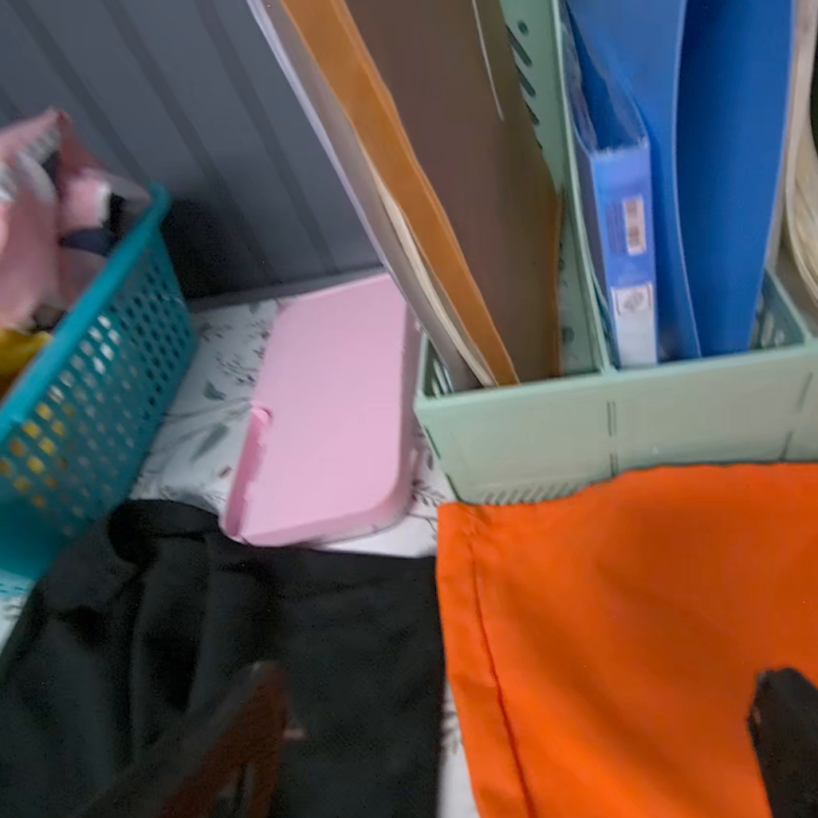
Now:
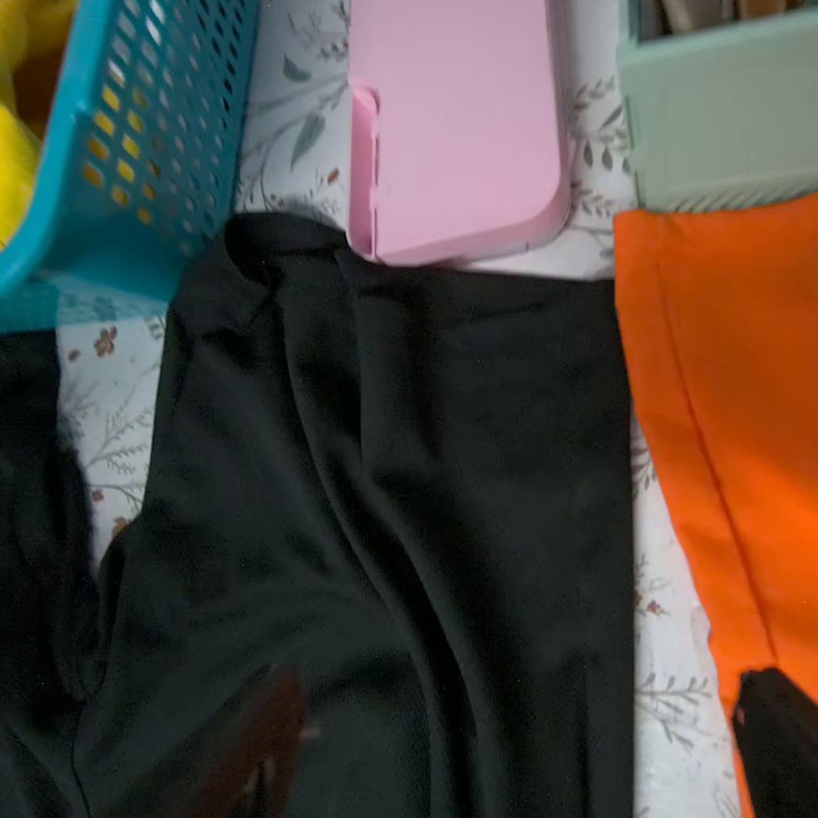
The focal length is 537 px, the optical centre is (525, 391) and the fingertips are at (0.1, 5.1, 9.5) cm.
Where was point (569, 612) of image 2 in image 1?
out of view
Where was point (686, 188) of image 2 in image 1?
[488, 486]
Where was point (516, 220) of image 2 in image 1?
[359, 509]
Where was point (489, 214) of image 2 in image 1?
[340, 504]
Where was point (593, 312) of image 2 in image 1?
[418, 585]
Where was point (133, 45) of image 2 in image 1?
[78, 375]
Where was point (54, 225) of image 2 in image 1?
out of view
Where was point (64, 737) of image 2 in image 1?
out of view
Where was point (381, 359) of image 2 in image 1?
[225, 629]
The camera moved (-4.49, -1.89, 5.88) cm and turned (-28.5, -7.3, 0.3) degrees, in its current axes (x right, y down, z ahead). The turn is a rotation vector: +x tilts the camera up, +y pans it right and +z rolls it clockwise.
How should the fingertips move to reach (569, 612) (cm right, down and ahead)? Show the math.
In image 1: out of view, so can't triangulate
Depth by eye ≈ 20.6 cm
Right of the camera ≈ 1.7 cm
Down from the camera ≈ 7.9 cm
From the fingertips = (right, down, depth) − fingertips = (1.7, 7.9, 20.6) − (0.1, 5.1, 9.5) = (1.6, 2.8, 11.1) cm
Would the fingertips close on that exact spot? no
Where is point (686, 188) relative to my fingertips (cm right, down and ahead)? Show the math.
In image 1: (488, 486)
Lens distortion: small
With the camera's turn undone = (488, 486) rotated by (28.5, 7.3, -0.3) degrees = (558, 211)
Disparity in x = 558 − 686 = -128 px
Pixels from centre = 558 − 525 = 33 px
Depth = (focal length × move right − pixels from centre × move ahead) / disparity = (537 × (-4.49) − 33 × 5.88) / (-128) = (-2411.13 − 194.04) / (-128) = -2605.17 / (-128) = 20.4 cm
Right of the camera ≈ 6.1 cm
Down from the camera ≈ -7.1 cm
From the fingertips = (right, down, depth) − fingertips = (6.1, -7.1, 20.4) − (0.1, 5.1, 9.5) = (6.0, -12.2, 10.9) cm
Would the fingertips close on that exact spot? no
